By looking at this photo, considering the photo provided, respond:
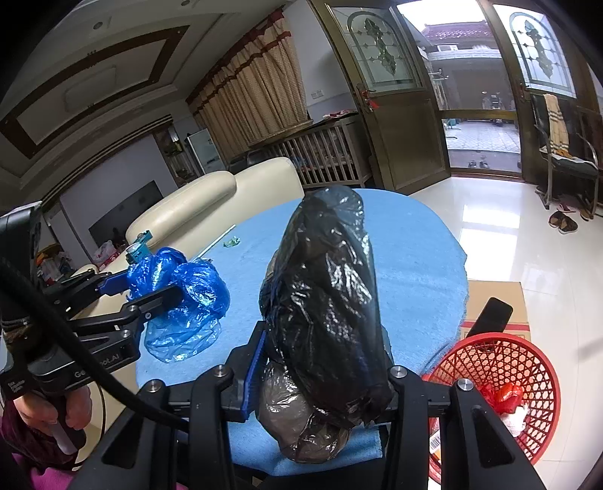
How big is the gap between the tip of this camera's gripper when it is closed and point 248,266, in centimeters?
51.1

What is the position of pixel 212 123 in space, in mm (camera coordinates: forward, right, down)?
(3559, -1762, -2739)

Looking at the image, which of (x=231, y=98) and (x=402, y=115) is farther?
(x=231, y=98)

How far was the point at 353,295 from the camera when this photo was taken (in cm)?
7.0

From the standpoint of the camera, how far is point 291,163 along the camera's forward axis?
1.155 metres

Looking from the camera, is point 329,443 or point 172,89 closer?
point 329,443

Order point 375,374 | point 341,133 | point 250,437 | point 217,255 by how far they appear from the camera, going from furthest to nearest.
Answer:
point 341,133
point 217,255
point 250,437
point 375,374

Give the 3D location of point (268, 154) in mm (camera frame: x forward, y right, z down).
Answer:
(2708, -456, -1435)

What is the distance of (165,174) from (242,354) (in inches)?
184.02

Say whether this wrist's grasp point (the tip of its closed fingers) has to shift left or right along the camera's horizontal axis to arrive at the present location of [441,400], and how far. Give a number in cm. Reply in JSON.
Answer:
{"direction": "right", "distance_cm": 5.0}

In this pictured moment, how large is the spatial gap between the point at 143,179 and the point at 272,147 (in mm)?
2656

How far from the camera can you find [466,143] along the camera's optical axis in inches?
78.09

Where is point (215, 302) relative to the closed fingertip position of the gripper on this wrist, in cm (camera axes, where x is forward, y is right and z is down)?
(3.0, -6.6, -0.9)

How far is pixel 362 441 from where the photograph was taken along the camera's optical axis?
0.686 ft

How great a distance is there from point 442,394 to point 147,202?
14.580 ft

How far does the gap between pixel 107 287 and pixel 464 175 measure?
296.1 cm

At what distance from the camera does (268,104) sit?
109.99 inches

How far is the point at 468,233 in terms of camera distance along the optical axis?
1.300m

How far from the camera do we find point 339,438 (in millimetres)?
78

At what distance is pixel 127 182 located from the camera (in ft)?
9.998

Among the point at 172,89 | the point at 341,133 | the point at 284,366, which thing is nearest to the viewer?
the point at 284,366

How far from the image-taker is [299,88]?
7.931 feet

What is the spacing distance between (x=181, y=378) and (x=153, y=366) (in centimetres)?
12.7

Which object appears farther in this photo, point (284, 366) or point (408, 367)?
point (408, 367)

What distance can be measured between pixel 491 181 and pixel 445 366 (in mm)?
2571

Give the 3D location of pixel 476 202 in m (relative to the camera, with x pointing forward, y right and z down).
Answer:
(1.543, 1.520, -0.548)

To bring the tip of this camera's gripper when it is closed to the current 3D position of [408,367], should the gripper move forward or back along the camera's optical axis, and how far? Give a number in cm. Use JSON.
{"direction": "forward", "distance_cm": 11.3}
